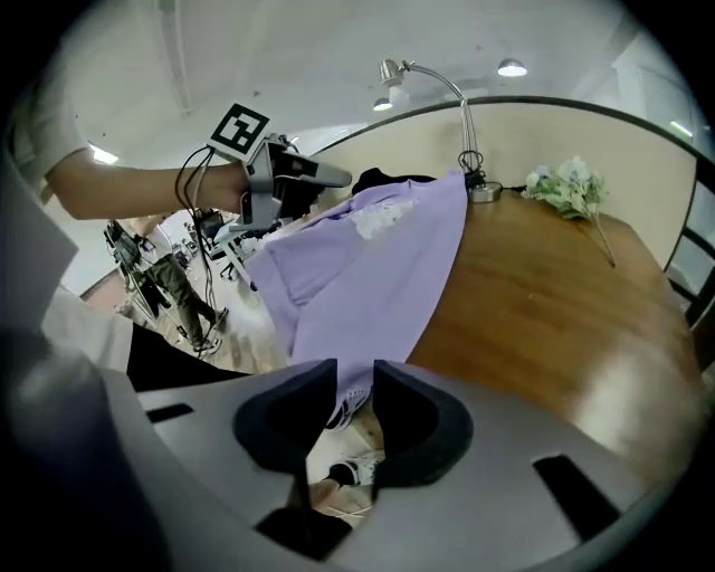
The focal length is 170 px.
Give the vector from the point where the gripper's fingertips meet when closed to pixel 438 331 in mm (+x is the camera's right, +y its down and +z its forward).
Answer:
(77, -8, 26)

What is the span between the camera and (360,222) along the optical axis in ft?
1.028

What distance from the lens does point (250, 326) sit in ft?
4.426

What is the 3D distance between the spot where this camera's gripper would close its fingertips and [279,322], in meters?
0.113

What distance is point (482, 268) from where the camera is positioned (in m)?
0.170

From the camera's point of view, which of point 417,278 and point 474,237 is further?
point 474,237

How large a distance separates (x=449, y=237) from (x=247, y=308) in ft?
6.233

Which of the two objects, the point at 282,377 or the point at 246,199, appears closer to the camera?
the point at 282,377

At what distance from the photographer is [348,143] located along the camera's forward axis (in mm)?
698

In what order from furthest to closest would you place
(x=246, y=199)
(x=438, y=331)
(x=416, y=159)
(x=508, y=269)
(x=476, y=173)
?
(x=416, y=159), (x=476, y=173), (x=246, y=199), (x=508, y=269), (x=438, y=331)

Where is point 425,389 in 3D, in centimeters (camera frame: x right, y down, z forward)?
(2.9, 4.7, 6.2)

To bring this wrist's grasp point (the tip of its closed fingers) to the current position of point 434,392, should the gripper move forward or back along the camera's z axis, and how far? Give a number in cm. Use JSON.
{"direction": "back", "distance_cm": 4.8}

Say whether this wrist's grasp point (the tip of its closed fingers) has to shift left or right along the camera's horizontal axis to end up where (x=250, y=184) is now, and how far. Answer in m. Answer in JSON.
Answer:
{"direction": "left", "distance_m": 0.113}

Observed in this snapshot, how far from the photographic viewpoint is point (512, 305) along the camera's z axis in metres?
0.123

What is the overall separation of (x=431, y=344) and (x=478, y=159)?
0.456 m

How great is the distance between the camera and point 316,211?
632mm

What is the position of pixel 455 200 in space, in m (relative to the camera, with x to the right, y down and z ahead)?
(0.202, -0.161, 0.299)

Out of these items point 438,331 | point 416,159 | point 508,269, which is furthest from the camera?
point 416,159

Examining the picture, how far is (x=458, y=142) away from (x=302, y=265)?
0.581 metres

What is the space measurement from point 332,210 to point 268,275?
0.875 feet

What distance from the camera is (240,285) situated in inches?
80.23

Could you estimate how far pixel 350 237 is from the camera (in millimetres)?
296

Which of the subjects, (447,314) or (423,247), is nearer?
(447,314)

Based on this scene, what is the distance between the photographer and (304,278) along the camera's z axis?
23.1cm

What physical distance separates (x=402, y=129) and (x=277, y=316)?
0.712m

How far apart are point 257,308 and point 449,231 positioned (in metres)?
1.754

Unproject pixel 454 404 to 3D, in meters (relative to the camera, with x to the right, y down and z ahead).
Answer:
(0.036, 0.046, 0.048)
